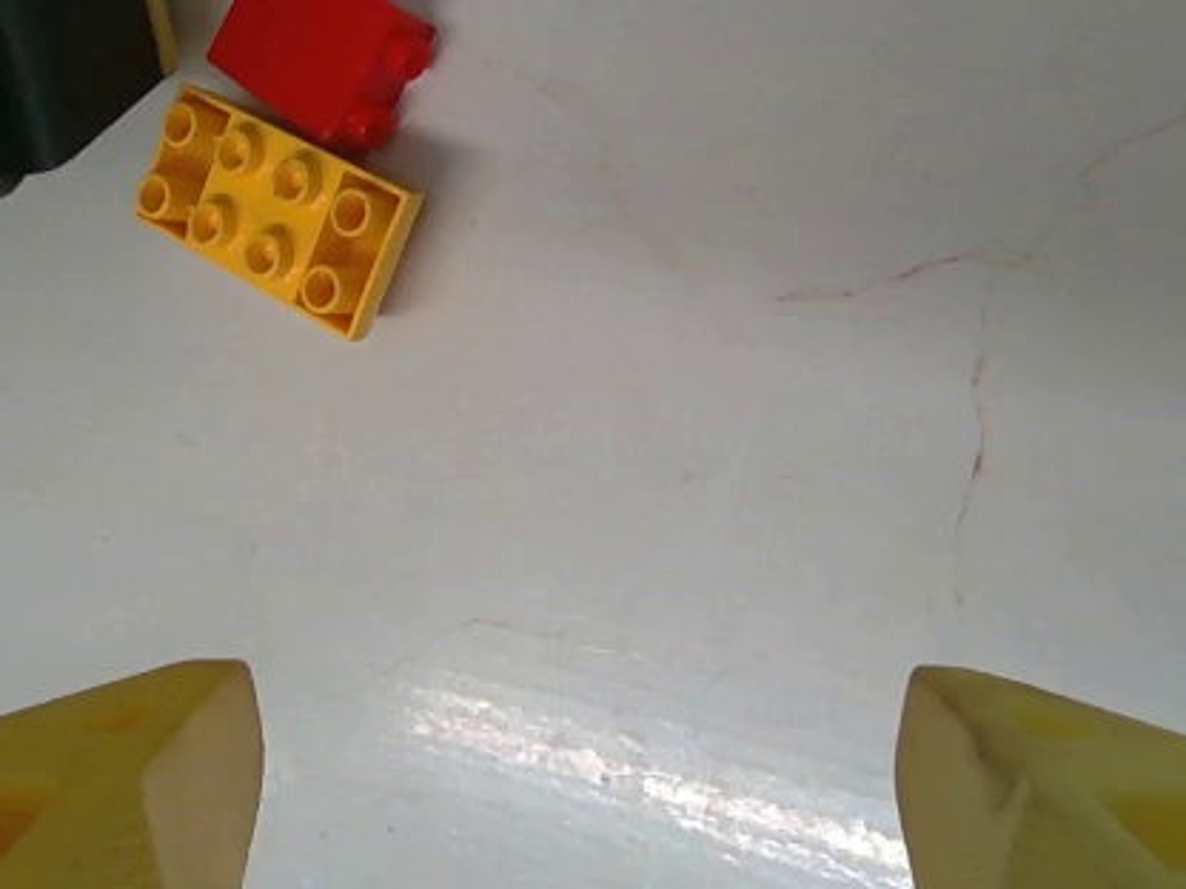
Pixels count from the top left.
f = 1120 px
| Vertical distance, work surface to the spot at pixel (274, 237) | 0.023m |
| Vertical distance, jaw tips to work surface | 0.114m |
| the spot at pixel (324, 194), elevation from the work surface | 0.019m |
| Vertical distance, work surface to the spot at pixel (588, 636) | 0.000m |
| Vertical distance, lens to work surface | 0.201m |
